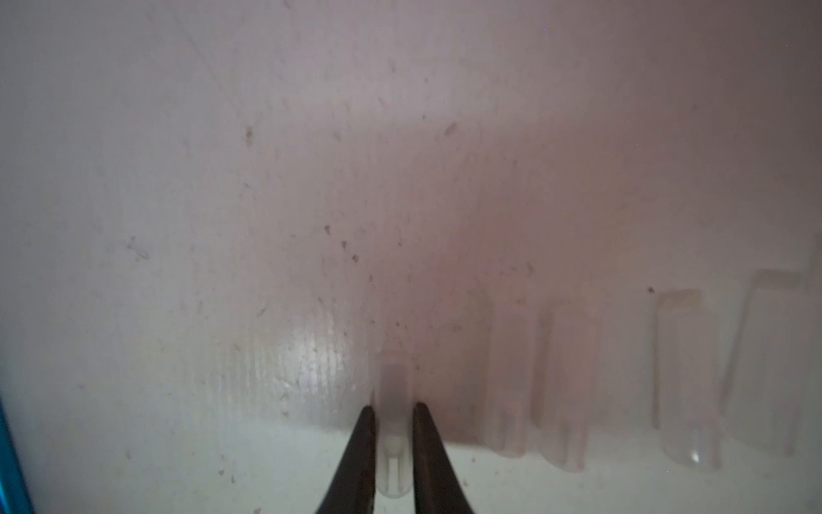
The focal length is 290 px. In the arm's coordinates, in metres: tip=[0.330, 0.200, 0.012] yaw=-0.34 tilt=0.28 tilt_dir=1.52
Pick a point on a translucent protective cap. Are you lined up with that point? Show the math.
Translucent protective cap: pixel (394, 390)
Where the gripper would land: (399, 419)
Gap right in the picture ≈ -0.001 m
Gap up in the picture ≈ 0.010 m
Picture right, in the arm's axes = (cos(yaw), sin(yaw)) = (cos(-0.34), sin(-0.34)) = (0.943, -0.333)
Picture up, in the arm's axes = (-sin(yaw), cos(yaw)) = (0.333, 0.943)
Move = gap right × picture right + gap up × picture up = -0.001 × (0.943, -0.333) + 0.010 × (0.333, 0.943) = (0.002, 0.010) m
Target = tip + move = (0.330, 0.200) + (0.002, 0.010) = (0.332, 0.210) m
Distance to move = √(0.002² + 0.010²) = 0.010 m
Lined up (within 0.02 m)? 0.010 < 0.02, so yes
